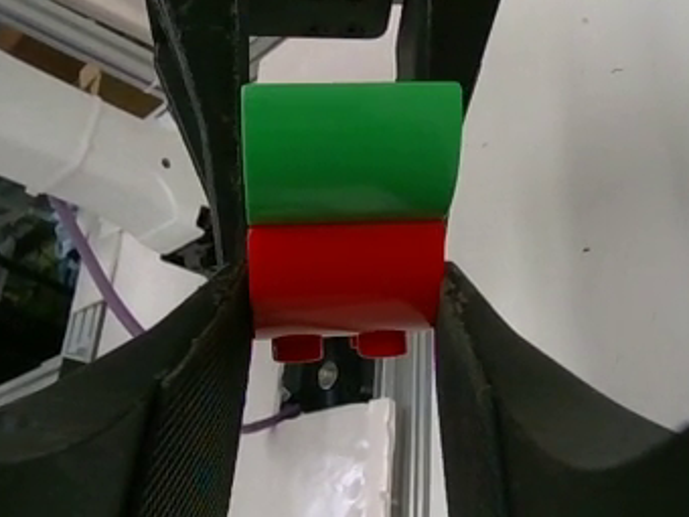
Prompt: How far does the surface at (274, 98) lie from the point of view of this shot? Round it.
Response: About 12 centimetres

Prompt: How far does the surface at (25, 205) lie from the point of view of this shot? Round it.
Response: About 328 centimetres

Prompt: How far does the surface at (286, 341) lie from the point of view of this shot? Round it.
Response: About 14 centimetres

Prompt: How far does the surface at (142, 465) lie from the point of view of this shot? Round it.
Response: About 8 centimetres

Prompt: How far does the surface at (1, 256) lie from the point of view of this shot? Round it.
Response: About 235 centimetres

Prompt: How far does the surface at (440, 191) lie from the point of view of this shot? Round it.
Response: About 12 centimetres

